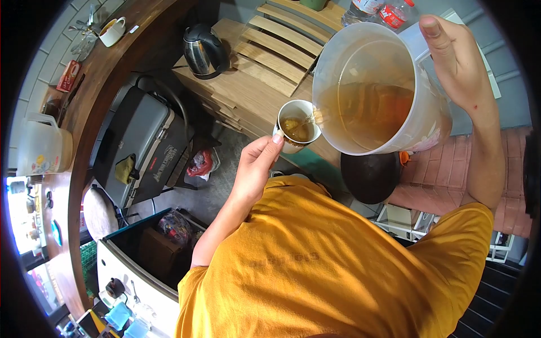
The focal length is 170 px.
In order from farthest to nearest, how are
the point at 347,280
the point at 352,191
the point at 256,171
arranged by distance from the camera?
the point at 352,191 → the point at 256,171 → the point at 347,280

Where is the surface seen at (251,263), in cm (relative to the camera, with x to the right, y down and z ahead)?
(-2.7, 11.2, 19.7)

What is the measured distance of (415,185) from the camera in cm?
57.3

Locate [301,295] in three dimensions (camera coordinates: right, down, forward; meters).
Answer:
(0.029, 0.125, 0.145)

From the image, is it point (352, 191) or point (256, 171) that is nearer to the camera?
point (256, 171)

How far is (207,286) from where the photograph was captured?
184mm

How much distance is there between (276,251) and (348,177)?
0.539m

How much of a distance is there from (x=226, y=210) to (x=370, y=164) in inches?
25.13

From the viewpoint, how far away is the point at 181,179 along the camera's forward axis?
98.1 cm

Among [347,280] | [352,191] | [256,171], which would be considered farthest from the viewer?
[352,191]

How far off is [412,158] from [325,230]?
0.761 meters

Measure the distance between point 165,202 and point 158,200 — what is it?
0.342ft

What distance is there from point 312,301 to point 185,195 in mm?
1432

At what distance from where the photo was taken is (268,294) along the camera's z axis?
5.99 inches

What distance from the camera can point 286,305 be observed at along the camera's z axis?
13.6cm

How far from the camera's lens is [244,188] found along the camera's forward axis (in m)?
0.261

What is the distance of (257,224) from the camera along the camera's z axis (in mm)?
278

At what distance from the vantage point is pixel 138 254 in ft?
2.545

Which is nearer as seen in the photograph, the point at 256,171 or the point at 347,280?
the point at 347,280

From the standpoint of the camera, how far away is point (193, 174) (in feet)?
3.723

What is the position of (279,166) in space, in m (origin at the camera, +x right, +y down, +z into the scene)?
(0.057, -0.062, 1.470)

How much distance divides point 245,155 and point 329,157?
0.487 m
